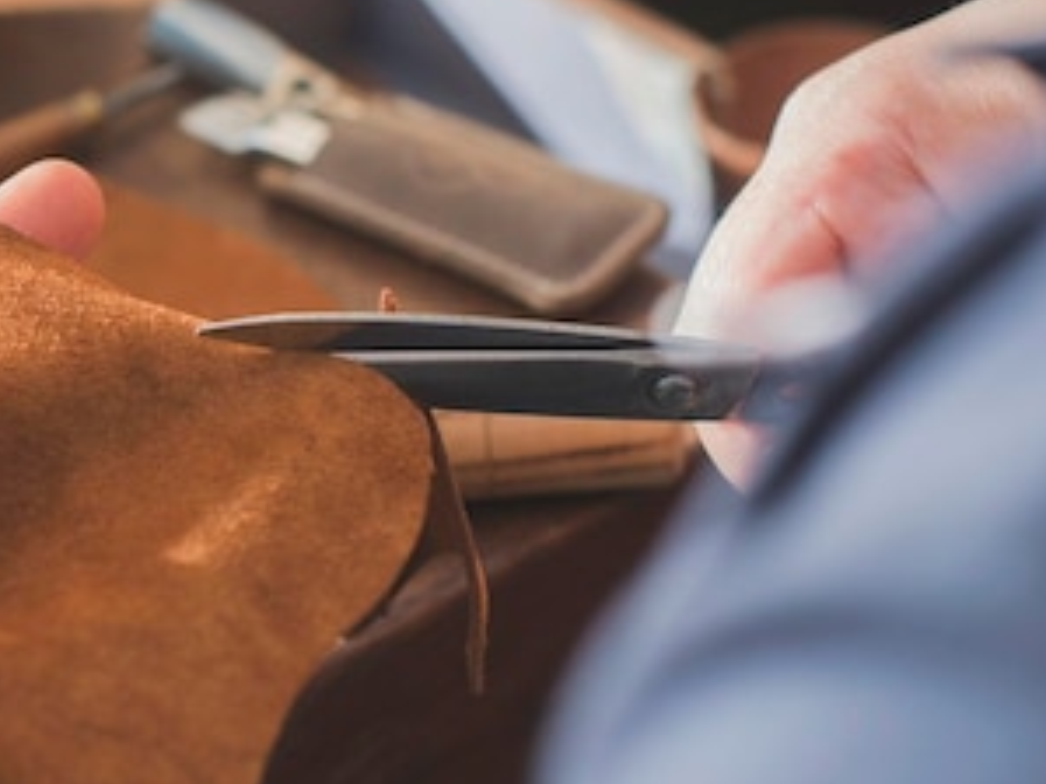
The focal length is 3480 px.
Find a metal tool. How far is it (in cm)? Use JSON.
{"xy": [543, 362], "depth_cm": 63.5}
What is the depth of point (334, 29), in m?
1.05
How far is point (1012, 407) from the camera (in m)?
0.43
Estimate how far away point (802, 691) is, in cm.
43.5
